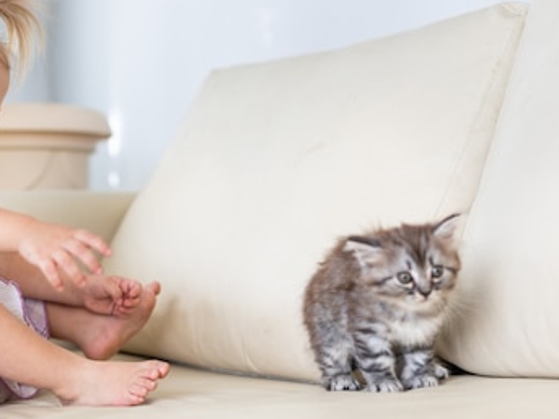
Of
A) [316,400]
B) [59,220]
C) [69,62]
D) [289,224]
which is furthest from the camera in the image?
[69,62]

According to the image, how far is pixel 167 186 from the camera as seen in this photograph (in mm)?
2011

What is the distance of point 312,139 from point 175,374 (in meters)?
0.40

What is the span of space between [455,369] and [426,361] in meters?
0.13

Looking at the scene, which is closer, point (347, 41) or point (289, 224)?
point (289, 224)

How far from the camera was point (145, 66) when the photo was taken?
10.5 ft

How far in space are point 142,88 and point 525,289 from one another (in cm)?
201

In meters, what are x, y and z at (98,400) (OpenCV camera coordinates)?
(-0.22, 0.23, 1.41)

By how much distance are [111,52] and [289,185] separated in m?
1.76

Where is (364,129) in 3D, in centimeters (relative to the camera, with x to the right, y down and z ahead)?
(12, -11, 168)

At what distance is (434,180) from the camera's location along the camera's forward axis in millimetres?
1576

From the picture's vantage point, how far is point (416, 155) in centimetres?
160

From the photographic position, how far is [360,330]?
1.46 m

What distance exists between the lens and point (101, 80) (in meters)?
3.43

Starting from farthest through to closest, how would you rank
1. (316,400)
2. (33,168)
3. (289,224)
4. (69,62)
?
1. (69,62)
2. (33,168)
3. (289,224)
4. (316,400)

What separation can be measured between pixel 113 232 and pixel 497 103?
87 centimetres

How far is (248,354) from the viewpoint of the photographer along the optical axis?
1.69m

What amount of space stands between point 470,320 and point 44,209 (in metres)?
0.97

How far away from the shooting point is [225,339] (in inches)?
67.7

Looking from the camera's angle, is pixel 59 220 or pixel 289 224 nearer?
pixel 289 224

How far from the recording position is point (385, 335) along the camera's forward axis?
1454 millimetres

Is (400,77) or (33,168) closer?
(400,77)

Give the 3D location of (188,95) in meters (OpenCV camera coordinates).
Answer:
(-0.23, -0.29, 3.03)
